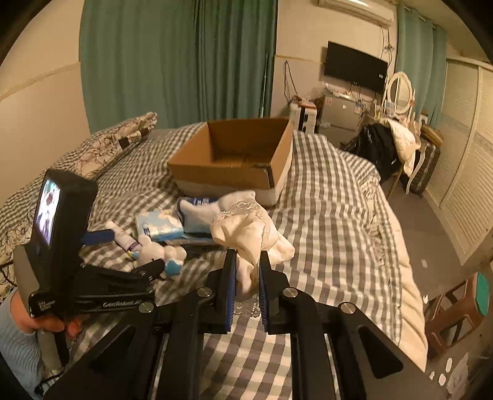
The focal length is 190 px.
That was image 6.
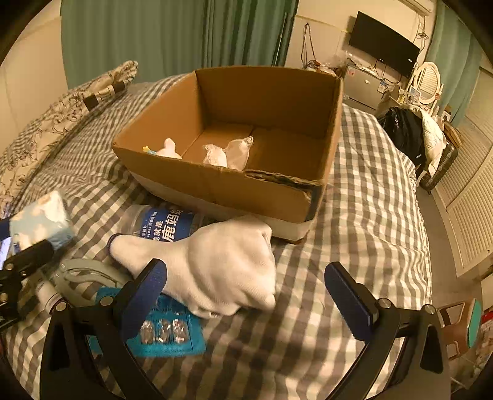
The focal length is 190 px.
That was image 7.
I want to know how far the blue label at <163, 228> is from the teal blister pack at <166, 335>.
9.6 cm
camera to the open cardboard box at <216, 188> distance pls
13.8 cm
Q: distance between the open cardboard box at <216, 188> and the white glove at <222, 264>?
5.6 cm
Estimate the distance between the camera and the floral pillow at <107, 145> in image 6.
55.2 cm
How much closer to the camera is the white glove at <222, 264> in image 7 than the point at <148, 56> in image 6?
89.6 cm
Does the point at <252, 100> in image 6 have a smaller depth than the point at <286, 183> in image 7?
No
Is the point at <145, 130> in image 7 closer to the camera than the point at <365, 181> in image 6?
Yes
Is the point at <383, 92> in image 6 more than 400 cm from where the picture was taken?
No
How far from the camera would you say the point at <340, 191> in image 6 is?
35.6 cm
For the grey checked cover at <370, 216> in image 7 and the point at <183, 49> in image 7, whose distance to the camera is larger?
The point at <183, 49> in image 7
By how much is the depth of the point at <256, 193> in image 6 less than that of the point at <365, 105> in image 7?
94.3 cm
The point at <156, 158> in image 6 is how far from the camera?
49.5 cm
